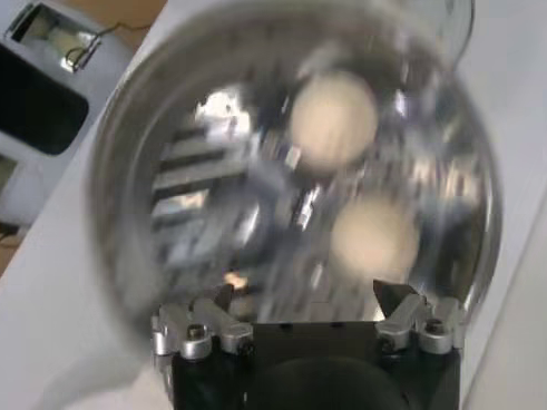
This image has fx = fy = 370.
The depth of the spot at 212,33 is 27.7 centimeters.
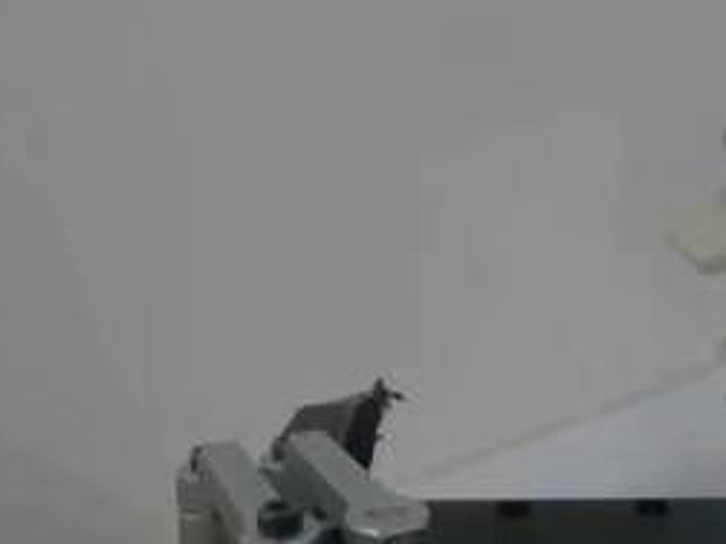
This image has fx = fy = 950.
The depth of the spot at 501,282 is 70.8 centimeters.
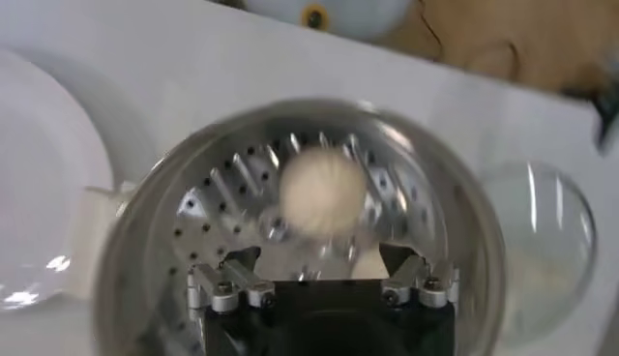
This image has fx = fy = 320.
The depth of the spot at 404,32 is 121.9 centimeters.
